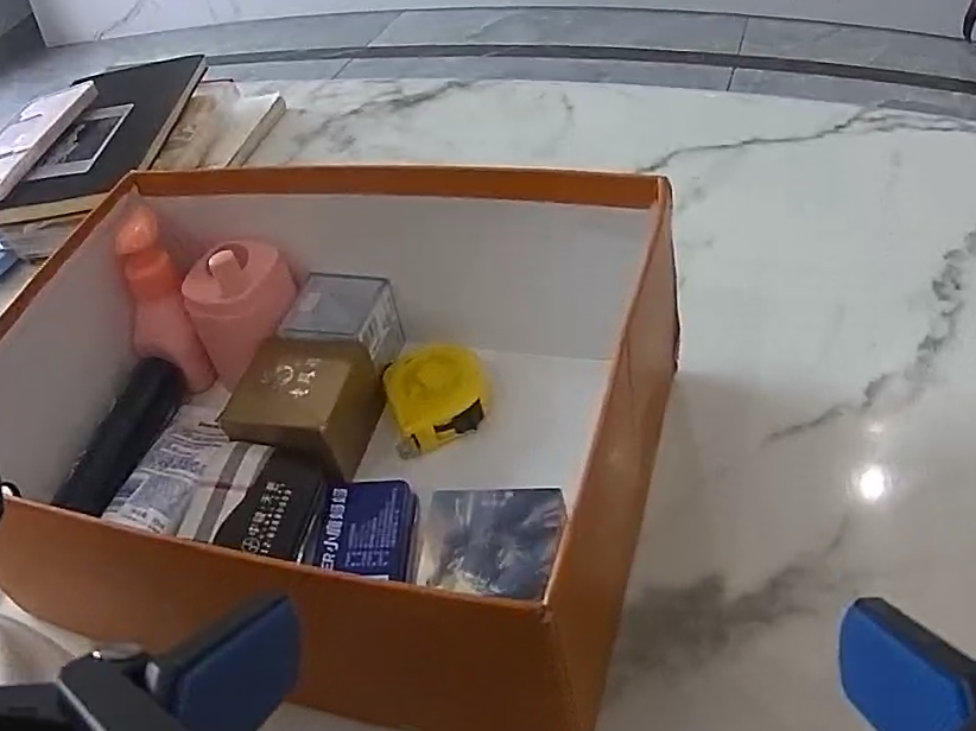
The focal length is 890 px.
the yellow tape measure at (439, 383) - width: 48 mm
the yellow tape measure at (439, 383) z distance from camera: 421 mm
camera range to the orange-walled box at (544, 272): 415 mm
